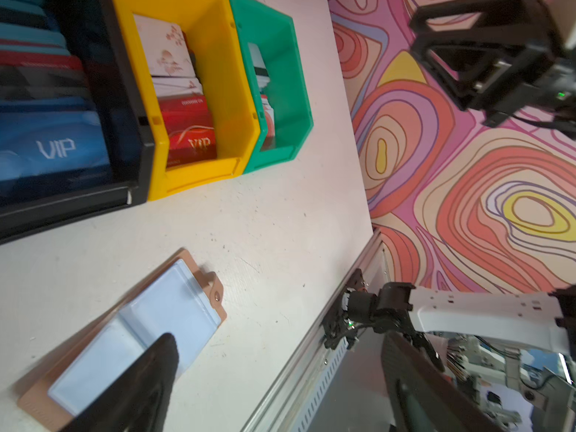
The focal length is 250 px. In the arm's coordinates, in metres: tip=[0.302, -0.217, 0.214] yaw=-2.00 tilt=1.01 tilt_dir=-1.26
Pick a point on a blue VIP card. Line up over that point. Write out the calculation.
Blue VIP card: pixel (20, 151)
Where the gripper would land: (105, 290)
Offset right in the image ≈ -0.066 m
Offset up in the image ≈ 0.098 m
Image right, in the arm's axes = (cos(yaw), sin(yaw)) = (cos(-2.00), sin(-2.00)) = (-0.416, -0.909)
Image up, in the arm's axes = (-sin(yaw), cos(yaw)) = (0.909, -0.416)
Move = offset right × image right + offset up × image up = -0.066 × (-0.416, -0.909) + 0.098 × (0.909, -0.416) = (0.117, 0.019) m
Target = tip + move = (0.302, -0.217) + (0.117, 0.019) = (0.419, -0.198) m
Length of the move = √(0.117² + 0.019²) = 0.119 m
Lined up already (within 0.02 m)? 0.119 ≥ 0.02, so no
